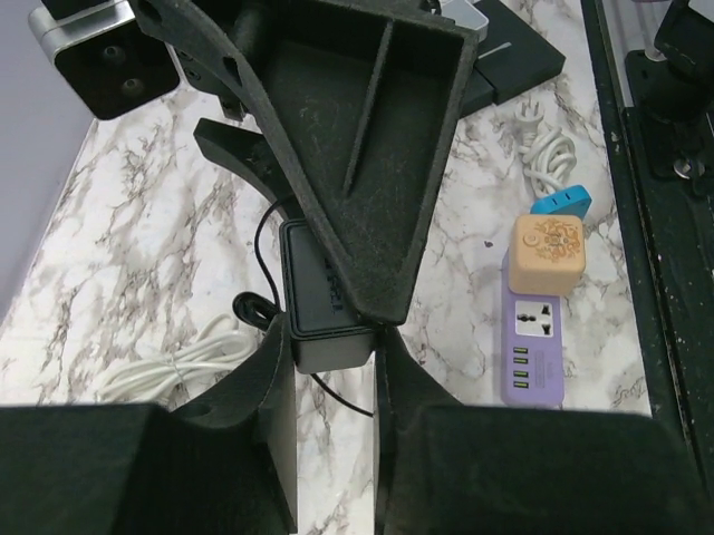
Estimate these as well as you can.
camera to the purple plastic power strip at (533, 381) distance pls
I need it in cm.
I'd estimate 38.6cm.
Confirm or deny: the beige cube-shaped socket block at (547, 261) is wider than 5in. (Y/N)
N
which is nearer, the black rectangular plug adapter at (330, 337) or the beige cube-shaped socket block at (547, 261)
The black rectangular plug adapter, by the look of it.
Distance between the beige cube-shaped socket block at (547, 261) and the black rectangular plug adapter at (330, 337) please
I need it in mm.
My estimate is 303mm.
